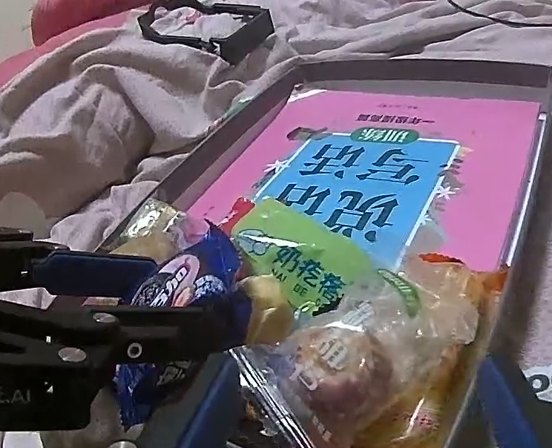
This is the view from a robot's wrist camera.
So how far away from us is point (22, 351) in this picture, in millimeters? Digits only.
96
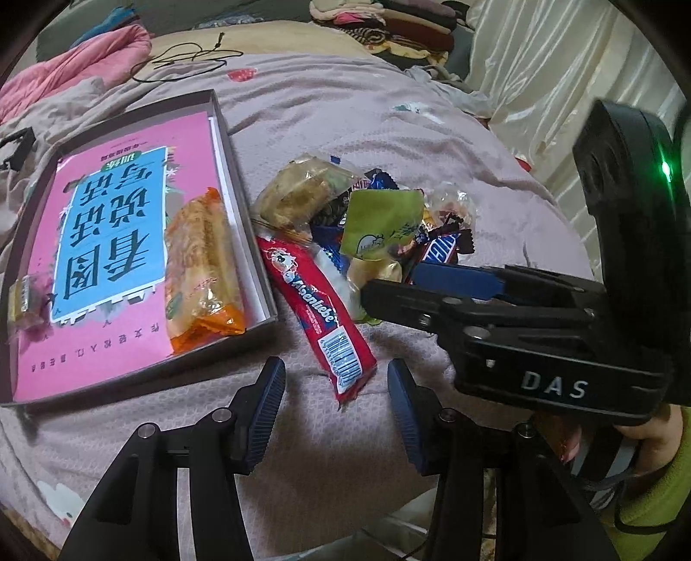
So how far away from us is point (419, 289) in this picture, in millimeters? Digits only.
109
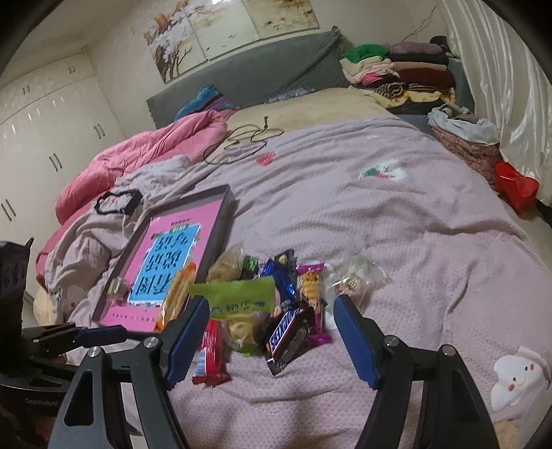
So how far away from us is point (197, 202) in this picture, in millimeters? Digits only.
440
